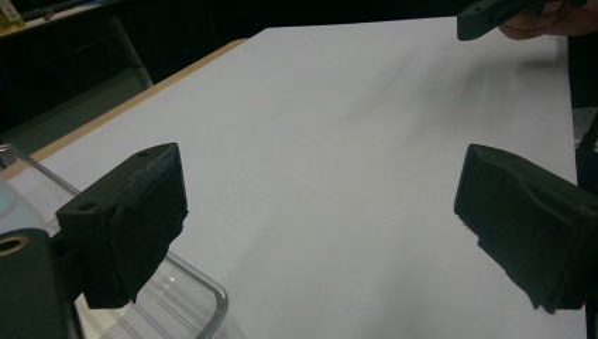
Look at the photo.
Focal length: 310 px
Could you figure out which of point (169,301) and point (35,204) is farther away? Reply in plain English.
My answer is point (35,204).
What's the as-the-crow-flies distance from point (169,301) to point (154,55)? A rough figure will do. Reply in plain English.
approx 8 ft
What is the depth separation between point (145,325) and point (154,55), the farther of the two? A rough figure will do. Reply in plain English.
Point (154,55) sits 6 ft further back.
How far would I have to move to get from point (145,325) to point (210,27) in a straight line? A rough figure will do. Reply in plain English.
approx 5 ft
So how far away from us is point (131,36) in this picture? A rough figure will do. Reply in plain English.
Approximately 6 ft.
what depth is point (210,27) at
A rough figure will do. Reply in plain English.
That's 5 ft.
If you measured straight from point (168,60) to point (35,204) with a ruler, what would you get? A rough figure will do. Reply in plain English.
Somewhere around 7 ft.
